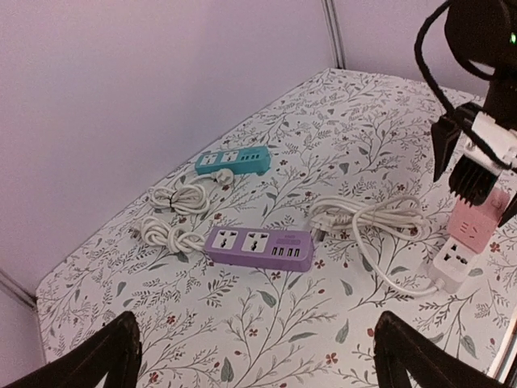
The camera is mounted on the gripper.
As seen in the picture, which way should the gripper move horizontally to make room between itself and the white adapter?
left
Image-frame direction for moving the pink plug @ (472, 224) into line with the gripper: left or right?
left
